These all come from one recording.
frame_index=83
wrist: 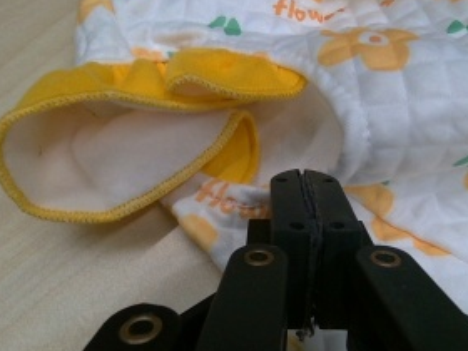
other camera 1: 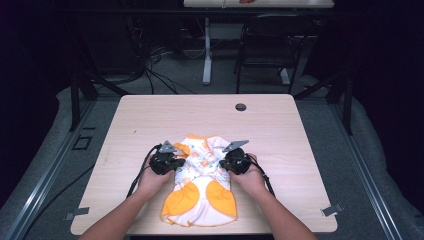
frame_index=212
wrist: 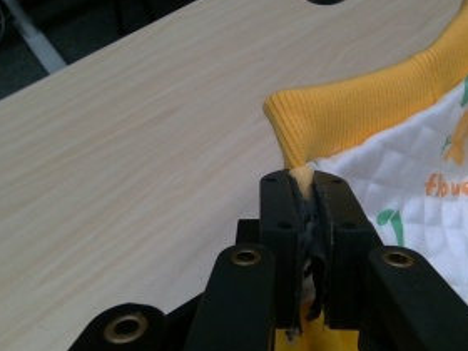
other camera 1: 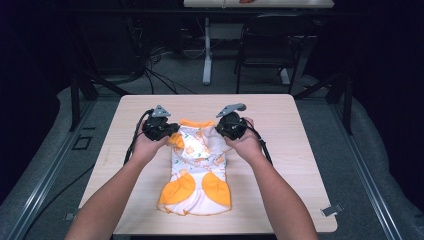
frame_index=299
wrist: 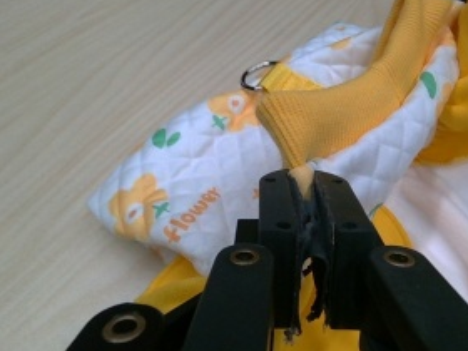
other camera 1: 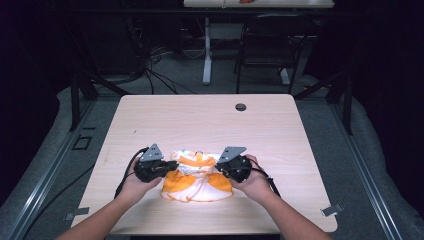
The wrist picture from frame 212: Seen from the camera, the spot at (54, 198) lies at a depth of 0.262 m.
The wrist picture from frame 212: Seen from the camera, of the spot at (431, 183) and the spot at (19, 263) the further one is the spot at (19, 263).
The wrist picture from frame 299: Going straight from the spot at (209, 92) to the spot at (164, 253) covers 0.111 m.
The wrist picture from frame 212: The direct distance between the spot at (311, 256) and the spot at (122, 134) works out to 0.235 m.
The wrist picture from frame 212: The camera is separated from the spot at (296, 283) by 0.078 m.
